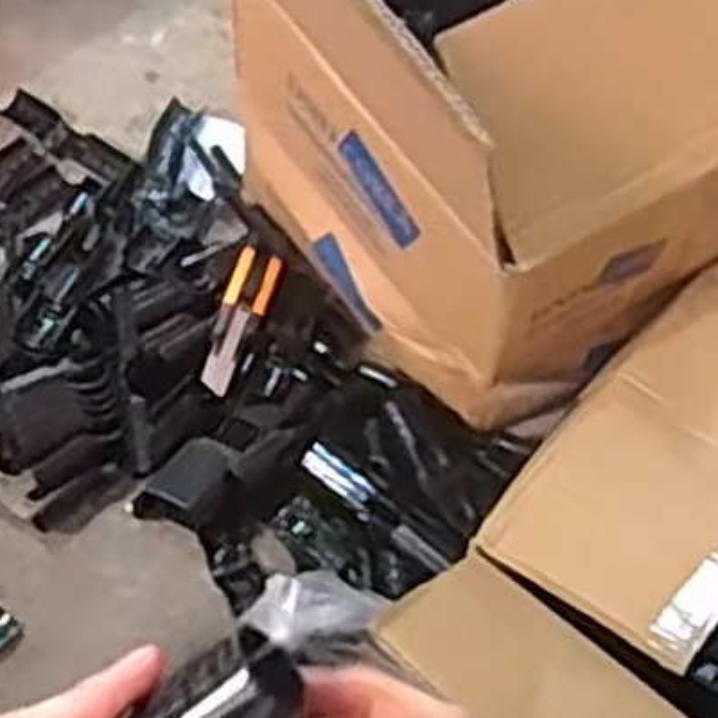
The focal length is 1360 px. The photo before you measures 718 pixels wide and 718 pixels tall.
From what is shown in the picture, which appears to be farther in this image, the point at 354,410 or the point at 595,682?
the point at 354,410

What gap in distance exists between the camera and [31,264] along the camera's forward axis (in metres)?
1.010

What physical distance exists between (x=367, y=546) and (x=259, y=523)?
7.7 centimetres

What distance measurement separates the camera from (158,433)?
91.5 centimetres

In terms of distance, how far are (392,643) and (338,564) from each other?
0.755 feet

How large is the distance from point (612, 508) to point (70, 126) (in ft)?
1.908

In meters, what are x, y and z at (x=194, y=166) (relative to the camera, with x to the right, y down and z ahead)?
(-0.133, -0.156, 1.100)

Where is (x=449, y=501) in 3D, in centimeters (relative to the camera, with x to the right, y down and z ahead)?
(6.2, 9.7, 92.5)

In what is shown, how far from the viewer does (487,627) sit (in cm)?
71.9

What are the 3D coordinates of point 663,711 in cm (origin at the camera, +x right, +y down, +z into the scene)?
(16.6, 19.3, 74.2)

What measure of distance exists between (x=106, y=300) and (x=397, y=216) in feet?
0.800

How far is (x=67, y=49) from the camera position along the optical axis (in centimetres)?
119.8

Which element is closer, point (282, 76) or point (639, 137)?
point (639, 137)

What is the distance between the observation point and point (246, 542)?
917 mm

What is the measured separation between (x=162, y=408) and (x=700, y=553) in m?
0.365

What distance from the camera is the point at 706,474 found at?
2.763ft

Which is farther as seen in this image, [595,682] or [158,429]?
[158,429]

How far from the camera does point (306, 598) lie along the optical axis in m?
0.784

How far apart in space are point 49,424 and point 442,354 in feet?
0.879

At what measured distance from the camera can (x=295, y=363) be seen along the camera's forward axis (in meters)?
0.960

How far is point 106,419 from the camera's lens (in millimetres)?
917
